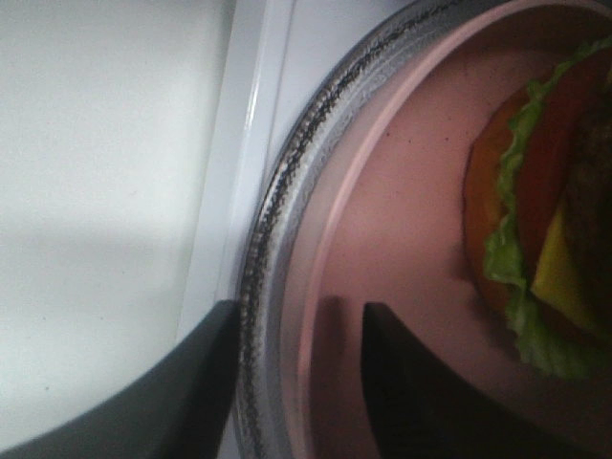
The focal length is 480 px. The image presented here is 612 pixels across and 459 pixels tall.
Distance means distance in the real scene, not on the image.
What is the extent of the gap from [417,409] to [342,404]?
3.56 inches

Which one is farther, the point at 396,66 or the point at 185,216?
the point at 185,216

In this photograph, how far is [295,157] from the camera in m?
0.141

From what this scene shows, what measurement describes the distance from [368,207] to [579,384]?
116 mm

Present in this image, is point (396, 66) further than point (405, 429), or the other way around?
point (396, 66)

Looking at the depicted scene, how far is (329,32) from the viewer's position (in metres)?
0.156

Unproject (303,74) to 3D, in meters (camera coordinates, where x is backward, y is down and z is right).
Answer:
(-0.152, -0.044, -0.001)

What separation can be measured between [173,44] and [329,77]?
0.063m

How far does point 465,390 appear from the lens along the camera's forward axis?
3.06 inches

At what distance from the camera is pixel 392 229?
6.46 inches

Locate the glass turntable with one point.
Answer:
(278, 239)

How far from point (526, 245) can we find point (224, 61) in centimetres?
12.5

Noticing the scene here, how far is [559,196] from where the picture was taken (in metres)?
0.139

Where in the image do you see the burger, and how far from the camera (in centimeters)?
(550,202), 13.9 centimeters

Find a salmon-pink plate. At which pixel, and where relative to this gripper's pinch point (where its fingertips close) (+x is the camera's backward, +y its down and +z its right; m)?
[402, 239], offset (-0.051, -0.029, 0.028)

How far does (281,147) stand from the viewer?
14.4cm

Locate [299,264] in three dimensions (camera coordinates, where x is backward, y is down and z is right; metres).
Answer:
(-0.128, 0.014, -0.002)

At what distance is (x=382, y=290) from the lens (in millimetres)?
164

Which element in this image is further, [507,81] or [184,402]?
[507,81]

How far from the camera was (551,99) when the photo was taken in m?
0.150
